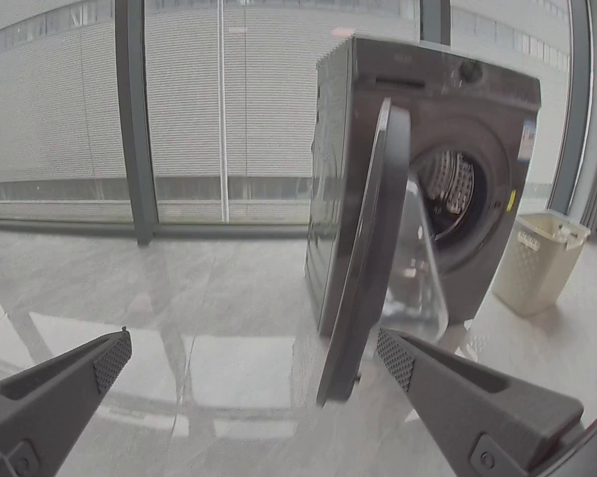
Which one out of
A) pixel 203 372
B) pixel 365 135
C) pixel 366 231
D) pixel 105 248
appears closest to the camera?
pixel 366 231

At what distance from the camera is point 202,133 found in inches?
45.94

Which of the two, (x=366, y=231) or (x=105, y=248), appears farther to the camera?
(x=105, y=248)

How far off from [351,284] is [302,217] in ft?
4.095

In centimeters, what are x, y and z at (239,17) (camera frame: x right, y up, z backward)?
(-22.6, 98.3, -92.0)

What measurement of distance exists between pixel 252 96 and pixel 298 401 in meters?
1.202

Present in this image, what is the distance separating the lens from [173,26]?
88.4cm

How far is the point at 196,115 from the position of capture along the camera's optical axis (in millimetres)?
1118

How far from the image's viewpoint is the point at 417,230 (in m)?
0.316

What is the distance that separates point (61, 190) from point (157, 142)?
70.5 centimetres

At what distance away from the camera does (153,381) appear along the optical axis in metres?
0.629

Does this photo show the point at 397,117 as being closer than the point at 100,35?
Yes

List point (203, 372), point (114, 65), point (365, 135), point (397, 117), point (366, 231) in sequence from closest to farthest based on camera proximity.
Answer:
point (366, 231)
point (397, 117)
point (365, 135)
point (203, 372)
point (114, 65)

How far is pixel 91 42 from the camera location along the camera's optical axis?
0.803 meters

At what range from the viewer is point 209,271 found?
111.4 cm

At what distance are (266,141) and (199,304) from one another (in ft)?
2.670

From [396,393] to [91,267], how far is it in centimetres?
129.0

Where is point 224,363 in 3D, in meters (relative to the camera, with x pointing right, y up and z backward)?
(-0.203, -0.371, -0.727)

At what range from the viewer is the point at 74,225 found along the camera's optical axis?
47.95 inches

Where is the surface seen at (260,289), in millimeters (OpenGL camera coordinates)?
(-147, -203, -1052)

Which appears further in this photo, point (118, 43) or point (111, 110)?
point (111, 110)

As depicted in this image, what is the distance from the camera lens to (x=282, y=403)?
64.3cm

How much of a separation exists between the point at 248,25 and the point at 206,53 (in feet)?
0.766
